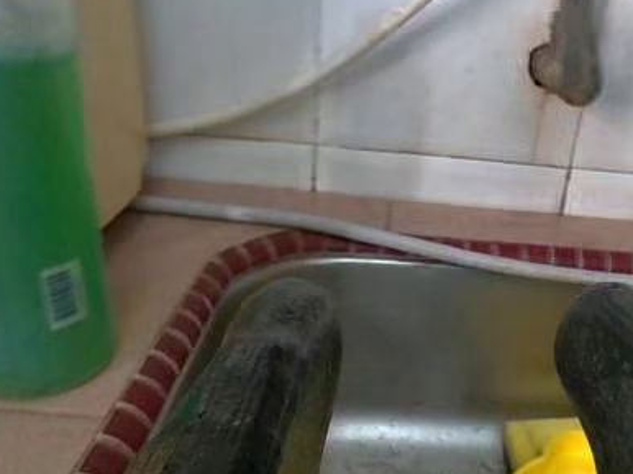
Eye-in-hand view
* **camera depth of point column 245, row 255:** 41.6 centimetres
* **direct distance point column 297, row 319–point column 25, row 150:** 19.2 centimetres
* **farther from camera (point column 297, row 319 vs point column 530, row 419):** point column 530, row 419
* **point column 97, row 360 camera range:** 29.6 centimetres
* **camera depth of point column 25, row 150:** 24.7 centimetres
